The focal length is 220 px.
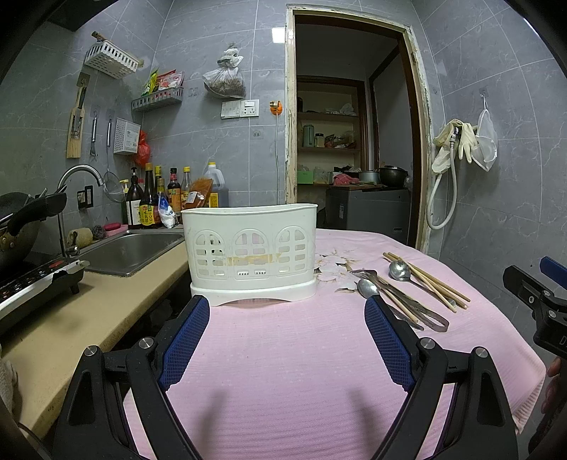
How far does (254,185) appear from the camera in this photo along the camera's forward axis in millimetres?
936

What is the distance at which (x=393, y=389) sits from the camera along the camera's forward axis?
0.13 m

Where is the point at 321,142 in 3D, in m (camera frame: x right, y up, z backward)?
(0.385, 1.019, -2.114)

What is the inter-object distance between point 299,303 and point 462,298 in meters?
0.26

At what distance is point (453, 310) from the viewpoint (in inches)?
9.00

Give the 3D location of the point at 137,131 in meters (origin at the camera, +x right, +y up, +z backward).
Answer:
(-0.674, 0.492, -0.737)

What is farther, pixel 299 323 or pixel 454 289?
pixel 454 289

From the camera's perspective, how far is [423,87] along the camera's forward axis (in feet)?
2.56

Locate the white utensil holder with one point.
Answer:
(250, 248)

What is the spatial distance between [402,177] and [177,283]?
58.31 inches

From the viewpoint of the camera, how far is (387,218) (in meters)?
1.35

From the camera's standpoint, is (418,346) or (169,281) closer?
(418,346)

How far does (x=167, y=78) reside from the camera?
72.2 cm

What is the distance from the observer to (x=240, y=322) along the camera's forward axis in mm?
243

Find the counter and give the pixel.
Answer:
(89, 304)

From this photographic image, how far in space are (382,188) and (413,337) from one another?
1.45 m

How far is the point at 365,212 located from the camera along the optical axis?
4.349ft

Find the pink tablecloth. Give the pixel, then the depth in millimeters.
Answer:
(284,354), 190 millimeters

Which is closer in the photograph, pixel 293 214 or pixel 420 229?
pixel 293 214

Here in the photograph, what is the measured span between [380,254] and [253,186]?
2.103ft
